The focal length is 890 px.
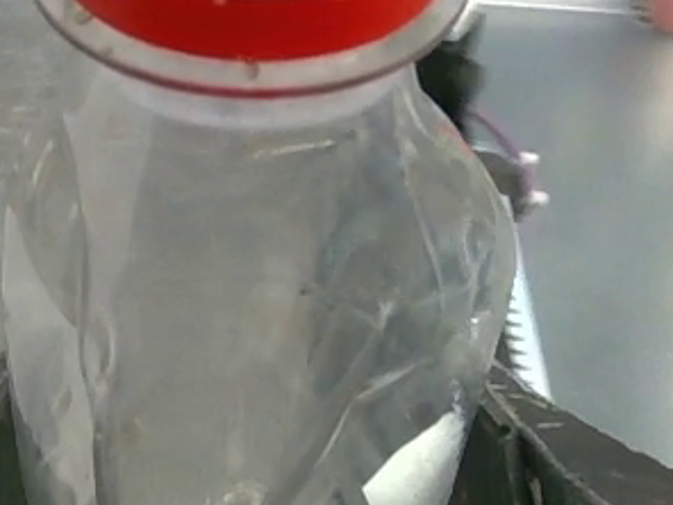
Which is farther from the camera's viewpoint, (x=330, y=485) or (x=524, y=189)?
(x=524, y=189)

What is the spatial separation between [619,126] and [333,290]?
0.69 metres

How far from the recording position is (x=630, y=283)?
60.9cm

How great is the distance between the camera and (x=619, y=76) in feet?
2.55

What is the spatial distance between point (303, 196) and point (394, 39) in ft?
0.05

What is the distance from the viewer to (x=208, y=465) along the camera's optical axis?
87mm

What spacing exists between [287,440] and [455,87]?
0.47 metres

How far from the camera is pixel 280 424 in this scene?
86 millimetres

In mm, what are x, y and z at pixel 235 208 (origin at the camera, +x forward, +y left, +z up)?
(75, 9, 4)

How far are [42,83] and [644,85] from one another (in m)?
0.50

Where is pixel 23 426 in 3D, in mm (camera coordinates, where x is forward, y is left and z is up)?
(103, 37, -21)

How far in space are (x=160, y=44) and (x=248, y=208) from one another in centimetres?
1.7

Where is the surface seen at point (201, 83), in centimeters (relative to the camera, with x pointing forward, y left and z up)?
(6.7, 1.0, 1.3)

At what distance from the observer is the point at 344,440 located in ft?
0.29

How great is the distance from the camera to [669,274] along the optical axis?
618mm

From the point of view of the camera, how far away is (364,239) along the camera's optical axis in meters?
0.08

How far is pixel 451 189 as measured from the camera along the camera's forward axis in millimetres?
88

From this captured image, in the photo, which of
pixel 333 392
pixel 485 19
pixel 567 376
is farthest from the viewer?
pixel 485 19

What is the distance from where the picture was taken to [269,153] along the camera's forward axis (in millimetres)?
72

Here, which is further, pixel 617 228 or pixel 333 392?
pixel 617 228

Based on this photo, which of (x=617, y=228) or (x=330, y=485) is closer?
(x=330, y=485)

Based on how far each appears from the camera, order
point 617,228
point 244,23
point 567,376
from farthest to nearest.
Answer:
1. point 617,228
2. point 567,376
3. point 244,23
